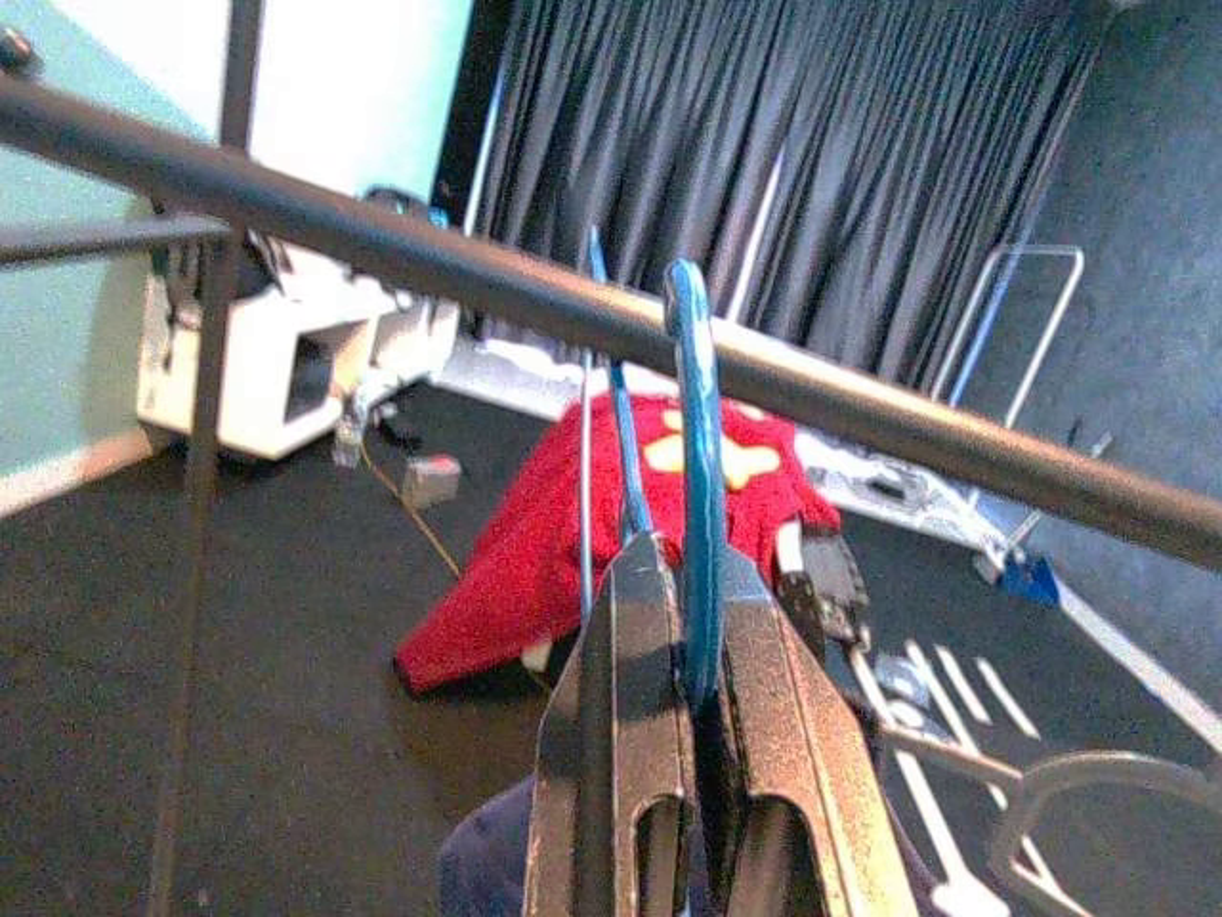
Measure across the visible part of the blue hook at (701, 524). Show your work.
Physical size ≈ 4.7 cm
Edges: (687, 260), (711, 698)
Apparent size = √((711 − 687)² + (698 − 260)²) = 439 px
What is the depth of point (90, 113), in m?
0.168
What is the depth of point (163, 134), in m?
0.167
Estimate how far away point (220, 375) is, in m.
0.580
